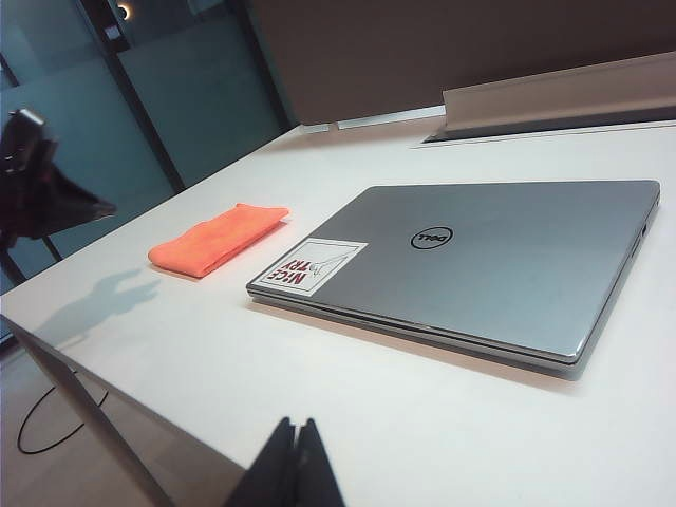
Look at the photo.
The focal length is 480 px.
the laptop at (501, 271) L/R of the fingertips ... right
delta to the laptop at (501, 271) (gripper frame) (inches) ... 4.9 right; 4.9 down; 9.7 forward
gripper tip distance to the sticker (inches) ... 15.2
